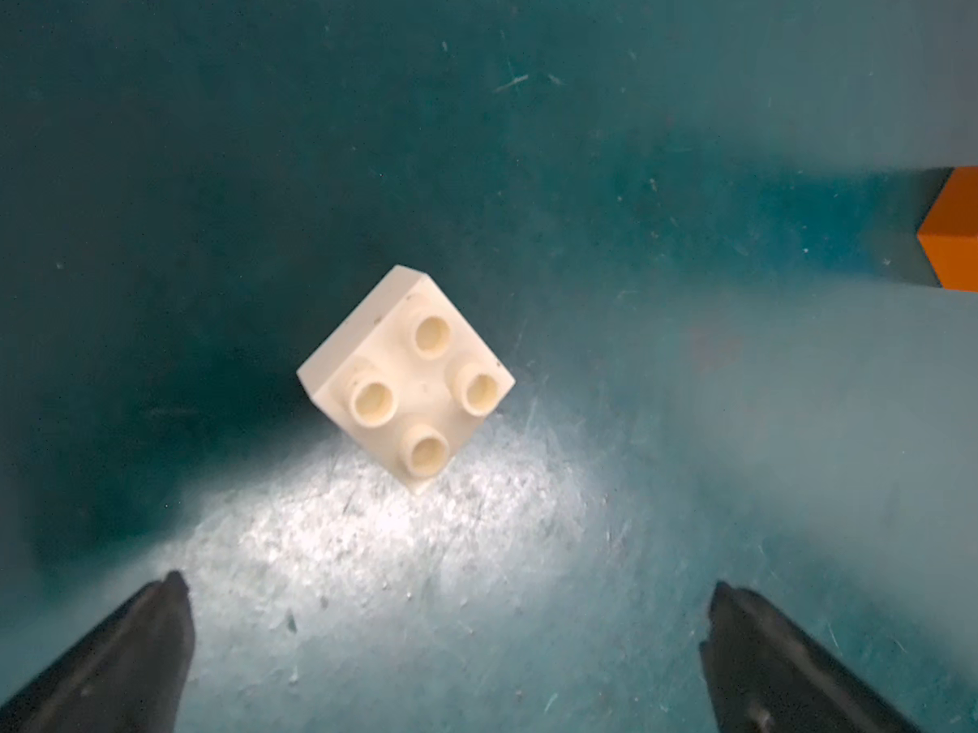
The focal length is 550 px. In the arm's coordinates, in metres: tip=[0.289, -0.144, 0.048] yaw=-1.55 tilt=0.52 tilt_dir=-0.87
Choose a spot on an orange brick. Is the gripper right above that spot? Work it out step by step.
Orange brick: pixel (974, 190)
Spot straight below the gripper: (386, 517)
Error right in the picture ≈ 0.211 m
Error up in the picture ≈ 0.075 m
Picture right, in the arm's axes = (cos(yaw), sin(yaw)) = (cos(-1.55), sin(-1.55)) = (0.021, -1.000)
Picture up, in the arm's axes = (-sin(yaw), cos(yaw)) = (1.000, 0.021)
Move = error right × picture right + error up × picture up = 0.211 × (0.021, -1.000) + 0.075 × (1.000, 0.021) = (0.079, -0.209) m
Goal = tip + move = (0.289, -0.144) + (0.079, -0.209) = (0.368, -0.353) m
Distance to move = √(0.079² + (-0.209)²) = 0.223 m
Lined up (within 0.02 m)? 0.223 ≥ 0.02, so no
